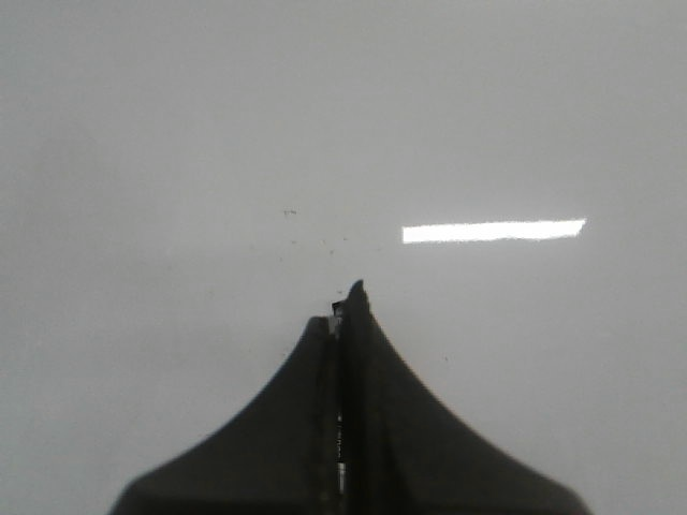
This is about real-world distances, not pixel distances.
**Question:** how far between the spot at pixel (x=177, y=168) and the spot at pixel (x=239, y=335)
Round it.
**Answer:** approximately 13 cm

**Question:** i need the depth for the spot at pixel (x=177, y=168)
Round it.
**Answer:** approximately 39 cm

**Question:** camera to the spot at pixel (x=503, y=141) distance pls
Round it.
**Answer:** approximately 38 cm

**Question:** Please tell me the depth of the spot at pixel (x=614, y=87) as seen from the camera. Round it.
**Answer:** approximately 38 cm

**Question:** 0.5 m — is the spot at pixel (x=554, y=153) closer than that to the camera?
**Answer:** yes

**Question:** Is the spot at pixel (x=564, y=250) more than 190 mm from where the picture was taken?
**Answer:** yes

